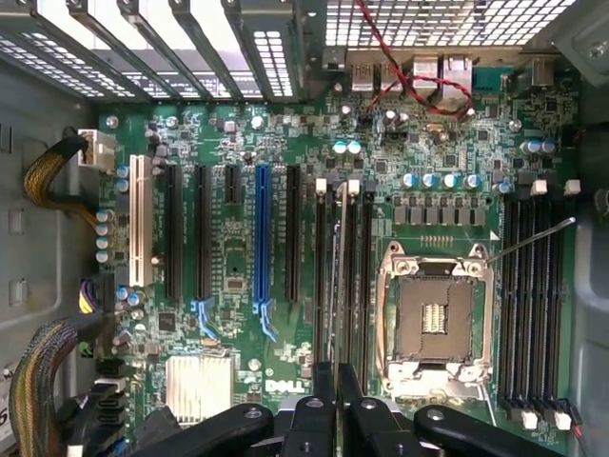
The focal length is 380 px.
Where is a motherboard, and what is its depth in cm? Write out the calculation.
Pixel: (278, 238)
Endpoints: (97, 244), (573, 261)
Apparent size = sqrt((573 - 97)^2 + (261 - 244)^2) = 476 px
Real size ≈ 31.9 cm
Depth = focal length * real size / apparent size = 380 * 31.9 / 476 = 25.5 cm
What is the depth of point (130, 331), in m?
0.261
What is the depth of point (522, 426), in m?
0.250
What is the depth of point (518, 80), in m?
0.237
